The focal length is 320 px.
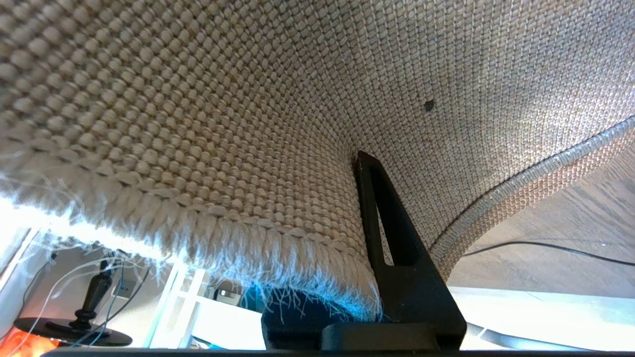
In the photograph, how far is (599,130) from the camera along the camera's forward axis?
151 millimetres

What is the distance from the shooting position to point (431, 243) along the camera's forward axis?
16.4cm

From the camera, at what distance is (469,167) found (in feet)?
0.495

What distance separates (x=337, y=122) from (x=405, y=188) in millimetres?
49

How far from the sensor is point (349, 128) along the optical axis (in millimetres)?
121

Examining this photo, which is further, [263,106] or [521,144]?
[521,144]

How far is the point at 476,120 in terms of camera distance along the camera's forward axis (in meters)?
0.136

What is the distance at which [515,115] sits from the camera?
0.139 m

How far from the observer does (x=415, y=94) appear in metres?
0.123

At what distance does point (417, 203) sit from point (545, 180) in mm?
69

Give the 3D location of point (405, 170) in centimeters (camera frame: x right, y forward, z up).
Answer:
(3.8, 14.1, 0.5)

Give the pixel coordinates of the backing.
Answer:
(238, 113)

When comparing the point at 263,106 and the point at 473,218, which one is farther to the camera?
the point at 473,218

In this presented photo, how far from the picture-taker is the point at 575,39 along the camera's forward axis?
12.2cm

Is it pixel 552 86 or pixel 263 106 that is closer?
pixel 263 106

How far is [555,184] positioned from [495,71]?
0.252 feet

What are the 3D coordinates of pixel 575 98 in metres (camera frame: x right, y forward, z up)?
(0.113, 0.139, 0.036)

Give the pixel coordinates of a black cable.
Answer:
(561, 248)

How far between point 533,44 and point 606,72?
0.133 feet
